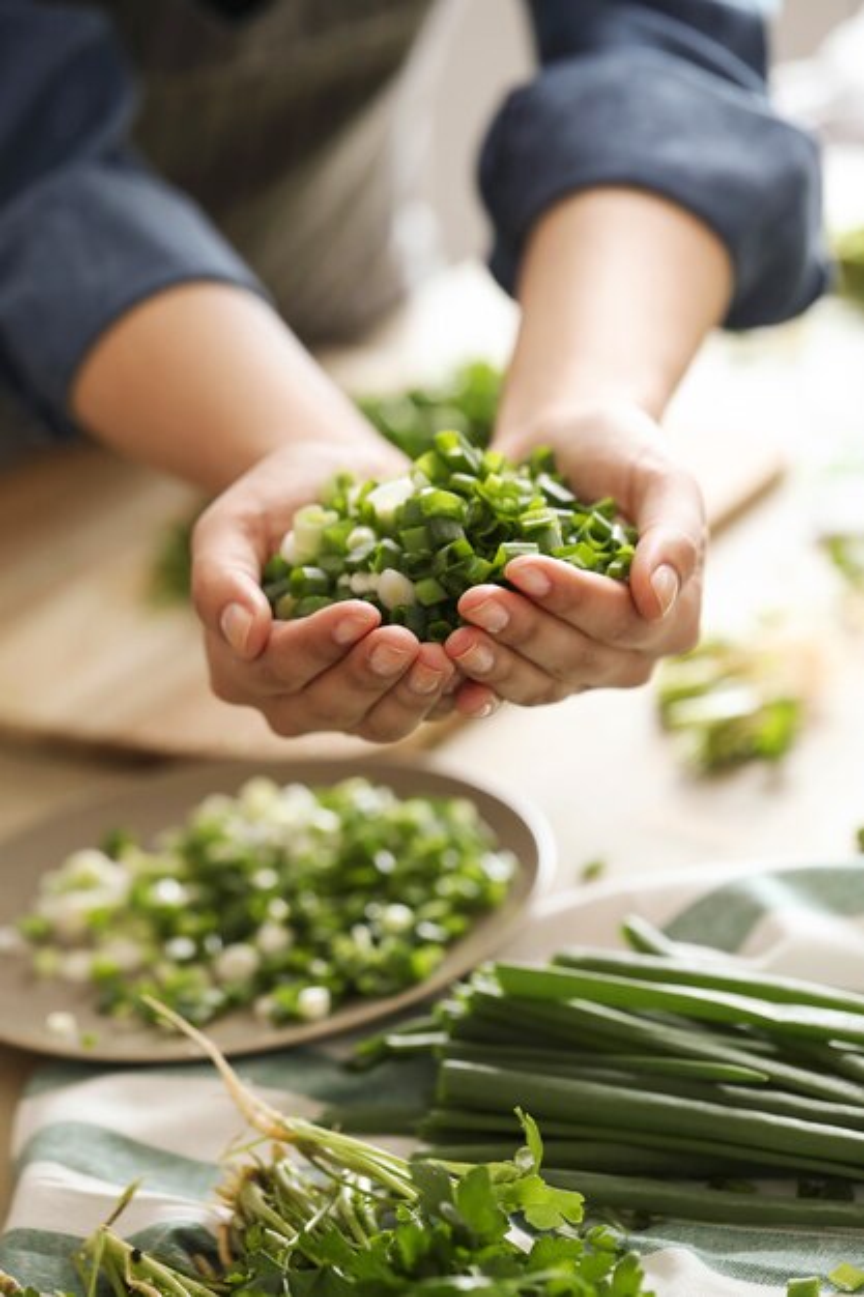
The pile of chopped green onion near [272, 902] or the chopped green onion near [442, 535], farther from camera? Looks like the pile of chopped green onion.
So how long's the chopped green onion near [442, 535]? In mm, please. Probably 113 millimeters.
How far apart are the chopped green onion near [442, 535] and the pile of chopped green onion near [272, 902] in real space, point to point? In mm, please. They're about 219 millimeters apart.
